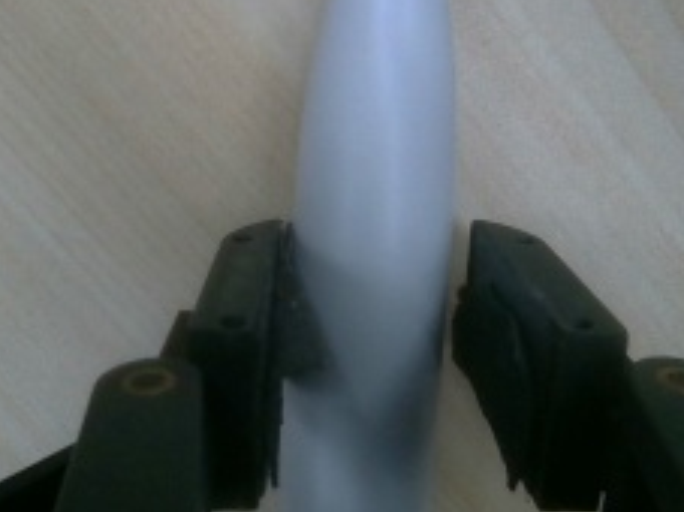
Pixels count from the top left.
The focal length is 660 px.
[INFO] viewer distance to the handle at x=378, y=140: 0.08 meters.
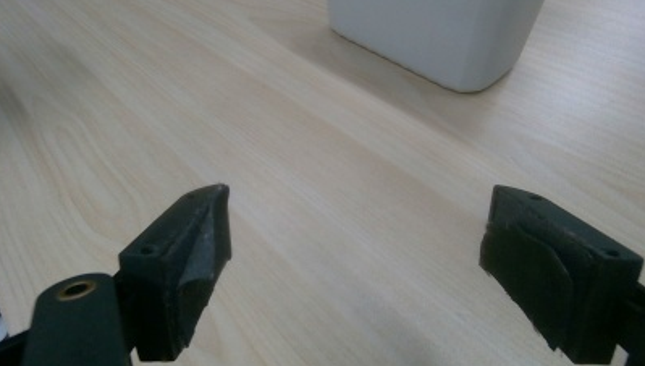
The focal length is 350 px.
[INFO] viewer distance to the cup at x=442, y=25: 0.20 meters.
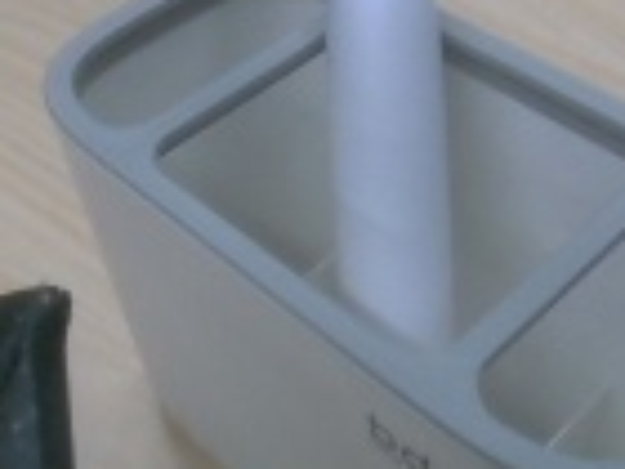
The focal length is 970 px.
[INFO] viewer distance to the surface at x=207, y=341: 0.20 meters.
